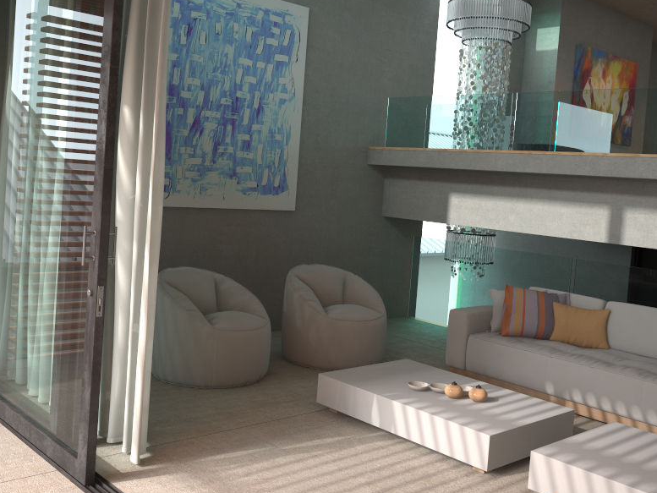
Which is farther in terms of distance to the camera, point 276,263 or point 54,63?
point 276,263

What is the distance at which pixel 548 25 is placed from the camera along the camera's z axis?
9.72 m

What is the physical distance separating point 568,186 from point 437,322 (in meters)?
2.51

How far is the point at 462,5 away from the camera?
8.50 metres

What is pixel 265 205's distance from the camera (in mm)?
7366

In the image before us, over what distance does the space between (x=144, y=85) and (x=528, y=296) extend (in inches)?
144

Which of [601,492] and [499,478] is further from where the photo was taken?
[499,478]

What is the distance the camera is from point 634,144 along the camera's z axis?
6.17 m

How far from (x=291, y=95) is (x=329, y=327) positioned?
8.25 feet

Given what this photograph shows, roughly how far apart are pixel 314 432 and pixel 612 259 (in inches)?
190

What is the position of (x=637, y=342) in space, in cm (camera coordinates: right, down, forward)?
(241, 75, 577)

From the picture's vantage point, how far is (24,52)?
14.5 feet

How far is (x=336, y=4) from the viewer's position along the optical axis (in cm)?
770

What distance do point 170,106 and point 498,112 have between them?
3115 mm

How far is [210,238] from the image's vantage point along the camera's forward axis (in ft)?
23.1

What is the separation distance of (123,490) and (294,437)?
118 cm

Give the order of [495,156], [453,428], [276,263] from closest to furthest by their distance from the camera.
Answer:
[453,428] < [495,156] < [276,263]

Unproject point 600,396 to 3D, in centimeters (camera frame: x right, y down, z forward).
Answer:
(191, 105, 524)

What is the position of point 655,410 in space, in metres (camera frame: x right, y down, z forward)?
(2.18, 1.09, 4.95)

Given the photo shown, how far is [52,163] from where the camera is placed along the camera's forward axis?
4123mm

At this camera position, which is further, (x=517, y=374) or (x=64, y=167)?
(x=517, y=374)

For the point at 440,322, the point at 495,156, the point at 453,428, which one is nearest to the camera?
the point at 453,428

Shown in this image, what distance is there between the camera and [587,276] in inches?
282
